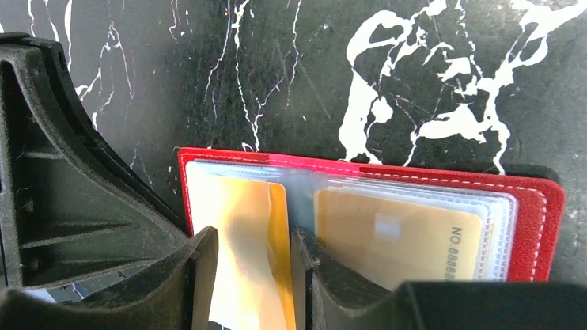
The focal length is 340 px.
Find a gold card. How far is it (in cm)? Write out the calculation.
Position in the image: (401, 241)
Endpoints: (317, 232), (476, 258)
Apparent size = sqrt((476 - 317)**2 + (258 - 232)**2) = 161 px
True size ~ 5.7 cm
Depth = focal length * true size / apparent size = 340 * 5.7 / 161 = 12.0 cm
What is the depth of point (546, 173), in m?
0.10
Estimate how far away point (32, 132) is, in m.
0.13
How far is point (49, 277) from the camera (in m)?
0.15
